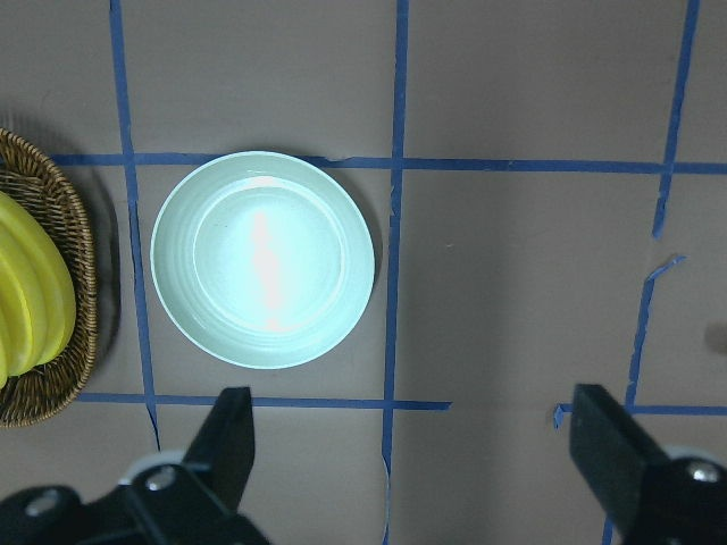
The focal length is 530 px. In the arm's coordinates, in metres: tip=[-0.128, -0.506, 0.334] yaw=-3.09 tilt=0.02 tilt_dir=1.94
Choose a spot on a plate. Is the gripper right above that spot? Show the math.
Plate: pixel (264, 250)
Where the gripper would land: (391, 230)
Error right in the image ~ -0.115 m
Error up in the image ~ -0.015 m
Image right, in the arm's axes = (cos(yaw), sin(yaw)) = (cos(-3.09), sin(-3.09)) = (-0.999, -0.052)
Image up, in the arm's axes = (-sin(yaw), cos(yaw)) = (0.052, -0.999)
Move = error right * image right + error up * image up = -0.115 * (-0.999, -0.052) + (-0.015) * (0.052, -0.999) = (0.114, 0.021) m
Target = tip + move = (-0.128, -0.506) + (0.114, 0.021) = (-0.014, -0.485) m
Length of the move = sqrt(0.114**2 + 0.021**2) = 0.116 m
Lined up (within 0.02 m)? 0.116 >= 0.02, so no
